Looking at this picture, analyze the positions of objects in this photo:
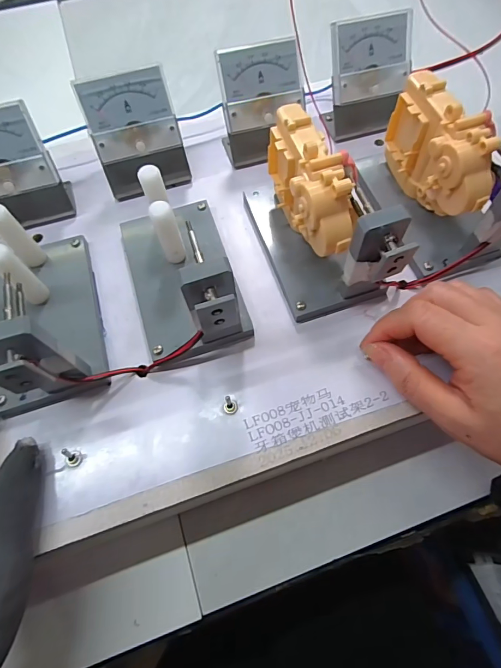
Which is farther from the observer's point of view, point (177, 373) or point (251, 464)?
point (177, 373)

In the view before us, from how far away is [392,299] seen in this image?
0.917 feet

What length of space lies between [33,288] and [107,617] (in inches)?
8.67

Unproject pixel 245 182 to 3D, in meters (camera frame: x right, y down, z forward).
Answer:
(-0.003, -0.126, 0.328)

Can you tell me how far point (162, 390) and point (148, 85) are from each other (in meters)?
0.216

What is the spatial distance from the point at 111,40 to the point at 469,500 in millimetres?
653

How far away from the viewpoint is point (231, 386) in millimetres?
258

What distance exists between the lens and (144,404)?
25.7 cm

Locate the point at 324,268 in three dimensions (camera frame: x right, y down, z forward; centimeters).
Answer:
(5.3, -4.7, 28.0)

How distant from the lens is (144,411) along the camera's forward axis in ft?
0.837

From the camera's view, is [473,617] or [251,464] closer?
[251,464]

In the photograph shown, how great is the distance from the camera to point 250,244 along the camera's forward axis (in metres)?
0.304

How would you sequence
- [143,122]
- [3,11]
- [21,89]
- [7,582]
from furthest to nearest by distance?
[3,11] → [21,89] → [143,122] → [7,582]

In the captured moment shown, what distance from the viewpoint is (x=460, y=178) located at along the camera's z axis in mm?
238

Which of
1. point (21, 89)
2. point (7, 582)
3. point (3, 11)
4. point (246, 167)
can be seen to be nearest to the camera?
point (7, 582)

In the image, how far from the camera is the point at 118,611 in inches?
10.72

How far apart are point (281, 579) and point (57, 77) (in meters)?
0.605

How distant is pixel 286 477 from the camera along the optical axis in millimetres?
298

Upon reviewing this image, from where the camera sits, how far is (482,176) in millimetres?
239

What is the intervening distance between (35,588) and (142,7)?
681 millimetres

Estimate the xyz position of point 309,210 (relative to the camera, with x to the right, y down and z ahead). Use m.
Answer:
(0.035, -0.073, 0.232)

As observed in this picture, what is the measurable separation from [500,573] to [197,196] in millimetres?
510

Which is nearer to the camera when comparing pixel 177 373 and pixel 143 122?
pixel 177 373
